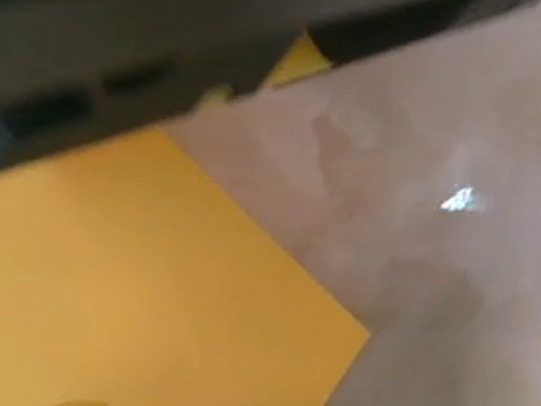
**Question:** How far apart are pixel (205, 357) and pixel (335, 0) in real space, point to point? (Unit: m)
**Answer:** 0.104 meters.

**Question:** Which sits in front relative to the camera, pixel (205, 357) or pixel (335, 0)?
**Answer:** Pixel (335, 0).

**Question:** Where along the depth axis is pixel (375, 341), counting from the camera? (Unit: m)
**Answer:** 0.137 meters.

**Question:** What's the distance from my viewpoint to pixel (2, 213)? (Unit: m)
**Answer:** 0.150 meters.

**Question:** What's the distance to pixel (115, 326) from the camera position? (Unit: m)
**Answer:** 0.144 meters.

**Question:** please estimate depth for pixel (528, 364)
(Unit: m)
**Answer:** 0.132 meters.

